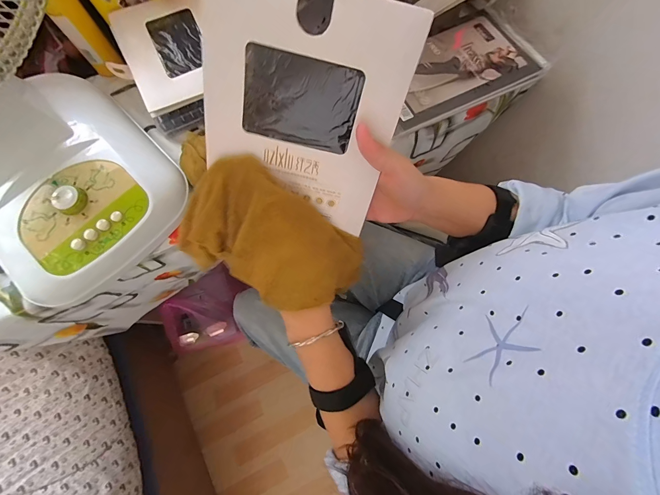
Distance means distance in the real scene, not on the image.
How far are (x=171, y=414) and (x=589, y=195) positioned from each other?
1.255 meters

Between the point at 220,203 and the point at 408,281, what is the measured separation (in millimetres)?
407

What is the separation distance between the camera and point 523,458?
166 millimetres

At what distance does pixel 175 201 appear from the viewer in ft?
1.343

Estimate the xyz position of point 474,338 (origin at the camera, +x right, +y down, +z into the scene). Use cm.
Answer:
(11.6, 7.3, 24.0)

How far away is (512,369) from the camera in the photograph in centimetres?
19.8

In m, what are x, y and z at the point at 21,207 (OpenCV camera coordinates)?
(-0.399, -0.052, 0.386)

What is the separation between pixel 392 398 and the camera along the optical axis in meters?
0.276

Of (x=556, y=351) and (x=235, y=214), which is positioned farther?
(x=235, y=214)

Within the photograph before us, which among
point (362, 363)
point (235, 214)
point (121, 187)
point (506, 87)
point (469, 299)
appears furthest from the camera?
point (506, 87)

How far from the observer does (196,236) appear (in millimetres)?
313

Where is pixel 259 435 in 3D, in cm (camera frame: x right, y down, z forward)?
(-24.9, 66.5, 105.7)

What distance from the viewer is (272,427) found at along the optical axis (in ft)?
3.512

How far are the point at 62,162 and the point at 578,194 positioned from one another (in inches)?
24.78

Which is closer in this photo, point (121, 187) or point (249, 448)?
point (121, 187)

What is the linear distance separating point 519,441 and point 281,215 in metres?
0.233

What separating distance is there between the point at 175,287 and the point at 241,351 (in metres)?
0.549

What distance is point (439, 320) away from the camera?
283mm

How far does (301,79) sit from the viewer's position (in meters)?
0.232

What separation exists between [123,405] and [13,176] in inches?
21.36

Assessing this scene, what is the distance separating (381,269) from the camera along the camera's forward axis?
23.42 inches

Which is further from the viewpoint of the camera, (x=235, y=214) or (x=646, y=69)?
(x=646, y=69)

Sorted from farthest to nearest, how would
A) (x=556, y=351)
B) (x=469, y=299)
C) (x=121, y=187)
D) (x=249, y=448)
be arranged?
(x=249, y=448) → (x=121, y=187) → (x=469, y=299) → (x=556, y=351)
